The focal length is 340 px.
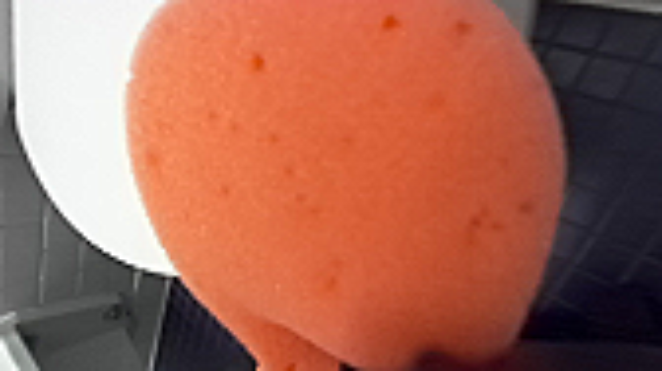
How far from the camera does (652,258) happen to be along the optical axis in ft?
1.269

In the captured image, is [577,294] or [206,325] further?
[206,325]

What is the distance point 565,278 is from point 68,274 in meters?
1.057

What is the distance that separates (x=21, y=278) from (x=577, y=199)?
1.094 metres

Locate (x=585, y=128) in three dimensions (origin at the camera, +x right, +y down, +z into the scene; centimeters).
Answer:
(31.6, -7.2, 40.9)

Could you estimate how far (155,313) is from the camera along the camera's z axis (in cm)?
110.2

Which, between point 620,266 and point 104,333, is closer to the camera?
point 620,266

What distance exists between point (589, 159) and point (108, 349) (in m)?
1.194

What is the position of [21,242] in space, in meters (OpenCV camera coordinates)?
(-0.668, 0.120, 0.760)

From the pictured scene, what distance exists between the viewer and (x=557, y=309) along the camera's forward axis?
445mm

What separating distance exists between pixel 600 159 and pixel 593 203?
0.052 meters

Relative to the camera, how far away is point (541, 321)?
0.459m

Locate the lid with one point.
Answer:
[68, 148]

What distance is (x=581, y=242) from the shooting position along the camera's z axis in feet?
1.379

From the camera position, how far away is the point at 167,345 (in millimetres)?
1093

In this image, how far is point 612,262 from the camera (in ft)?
1.336

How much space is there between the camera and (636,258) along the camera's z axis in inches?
15.42
